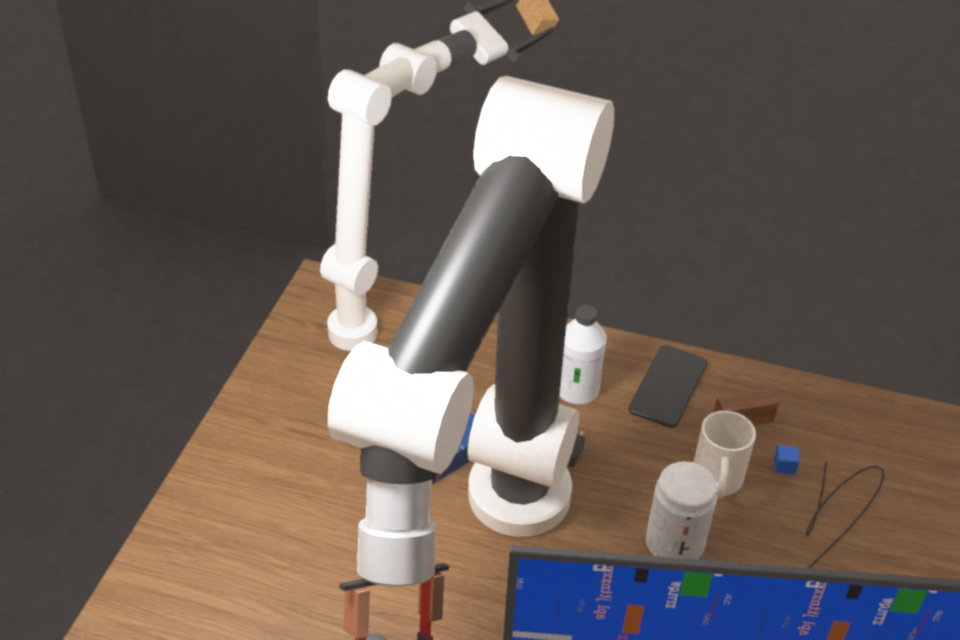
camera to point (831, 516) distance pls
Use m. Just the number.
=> 1.71
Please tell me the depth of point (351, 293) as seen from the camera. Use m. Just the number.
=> 1.85
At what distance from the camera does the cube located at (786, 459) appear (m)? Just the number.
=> 1.74
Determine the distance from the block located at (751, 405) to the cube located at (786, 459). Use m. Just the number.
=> 0.10
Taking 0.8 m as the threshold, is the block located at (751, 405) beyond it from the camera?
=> Yes.
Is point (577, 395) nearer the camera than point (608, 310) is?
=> Yes.
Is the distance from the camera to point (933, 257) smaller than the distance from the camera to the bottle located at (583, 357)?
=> No.
